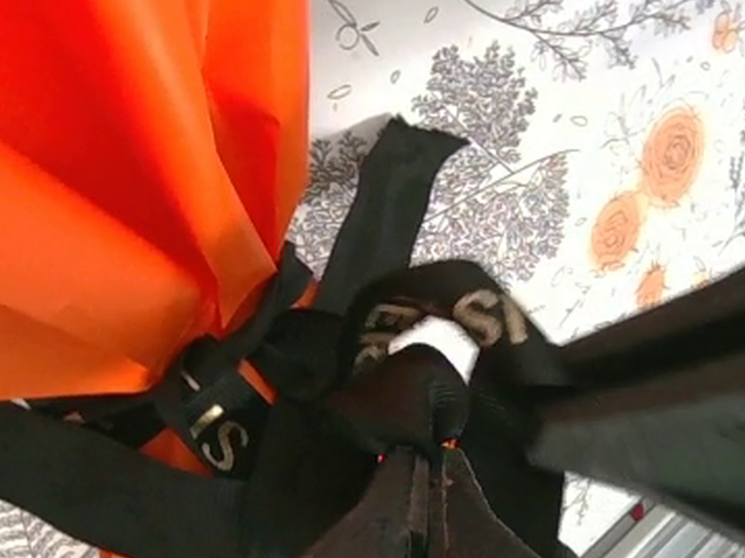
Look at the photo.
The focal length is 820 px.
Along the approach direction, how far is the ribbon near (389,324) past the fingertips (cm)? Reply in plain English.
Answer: Around 2.3 centimeters to go.
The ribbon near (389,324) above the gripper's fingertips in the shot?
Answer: Yes.
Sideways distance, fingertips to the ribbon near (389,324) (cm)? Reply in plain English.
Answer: My estimate is 0.8 centimeters left.
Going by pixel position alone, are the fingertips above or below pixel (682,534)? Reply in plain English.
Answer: The fingertips appear above pixel (682,534) in the image.
